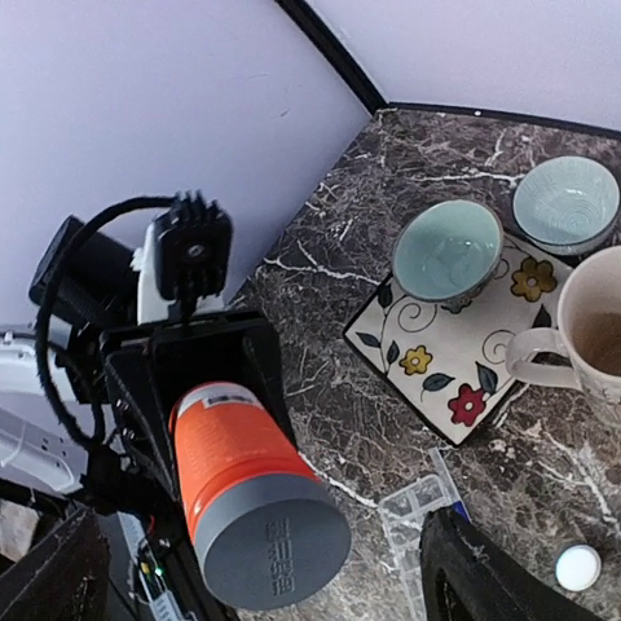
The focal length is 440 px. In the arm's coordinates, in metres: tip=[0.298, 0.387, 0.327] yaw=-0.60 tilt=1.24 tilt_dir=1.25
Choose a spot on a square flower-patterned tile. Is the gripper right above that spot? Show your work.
Square flower-patterned tile: at (440, 356)
Where the gripper would land: (511, 565)
Gap right in the picture ≈ -0.021 m
Gap up in the picture ≈ 0.213 m
Picture right, in the arm's axes = (cos(yaw), sin(yaw)) = (cos(-0.60), sin(-0.60)) = (0.825, -0.565)
Picture up, in the arm's axes = (-sin(yaw), cos(yaw)) = (0.565, 0.825)
Move = gap right · picture right + gap up · picture up = -0.021 · (0.825, -0.565) + 0.213 · (0.565, 0.825) = (0.103, 0.188) m
Goal = tip + move = (0.298, 0.387) + (0.103, 0.188) = (0.401, 0.575) m
Distance to move = √(0.103² + 0.188²) = 0.214 m
Lined up (within 0.02 m)? 0.214 ≥ 0.02, so no
